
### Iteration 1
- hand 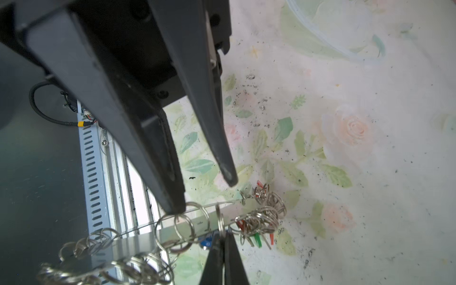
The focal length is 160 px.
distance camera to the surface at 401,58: 31.6 cm
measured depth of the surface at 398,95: 29.8 cm
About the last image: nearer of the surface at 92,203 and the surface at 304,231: the surface at 304,231
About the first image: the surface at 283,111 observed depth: 30.8 cm

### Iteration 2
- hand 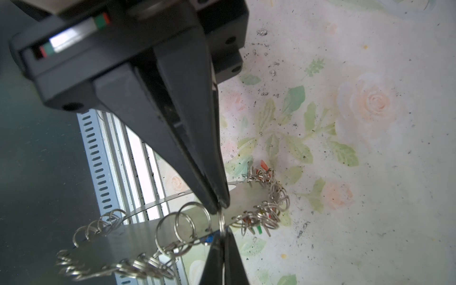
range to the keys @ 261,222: 11.8 cm
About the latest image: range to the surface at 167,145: 7.3 cm
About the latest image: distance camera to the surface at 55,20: 6.1 cm
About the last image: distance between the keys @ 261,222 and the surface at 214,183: 5.8 cm
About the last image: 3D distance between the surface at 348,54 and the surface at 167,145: 33.5 cm
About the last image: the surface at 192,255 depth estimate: 27.8 cm
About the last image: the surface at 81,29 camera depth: 6.1 cm
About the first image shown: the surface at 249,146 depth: 29.7 cm
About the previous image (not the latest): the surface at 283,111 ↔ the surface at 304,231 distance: 20.0 cm
